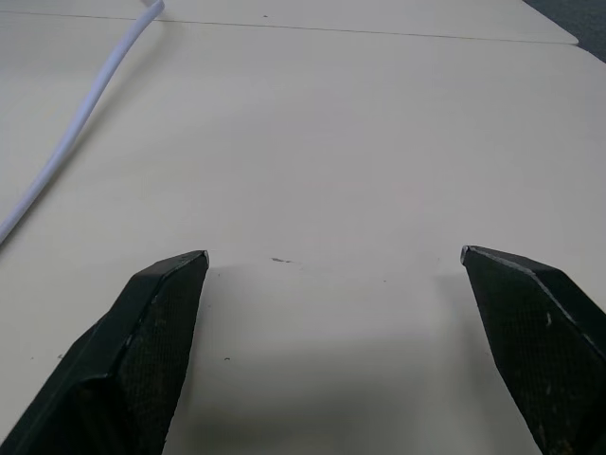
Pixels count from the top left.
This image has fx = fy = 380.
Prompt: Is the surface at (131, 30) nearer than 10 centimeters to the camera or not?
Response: No

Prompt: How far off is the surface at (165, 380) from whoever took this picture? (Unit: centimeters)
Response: 7.2 centimeters

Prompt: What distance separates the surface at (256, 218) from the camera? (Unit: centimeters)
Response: 12.4 centimeters

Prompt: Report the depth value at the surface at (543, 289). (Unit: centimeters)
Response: 6.9 centimeters

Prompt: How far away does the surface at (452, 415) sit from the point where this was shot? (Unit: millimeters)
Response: 88 millimeters

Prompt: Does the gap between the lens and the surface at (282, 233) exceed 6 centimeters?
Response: Yes

